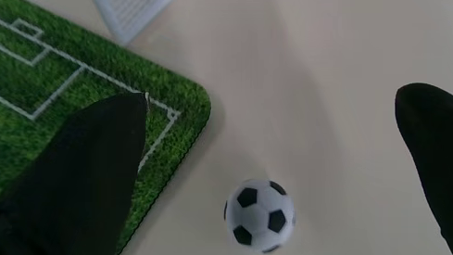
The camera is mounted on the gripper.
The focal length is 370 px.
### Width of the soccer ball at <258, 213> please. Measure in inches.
0.9

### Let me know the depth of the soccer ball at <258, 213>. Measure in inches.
4.6

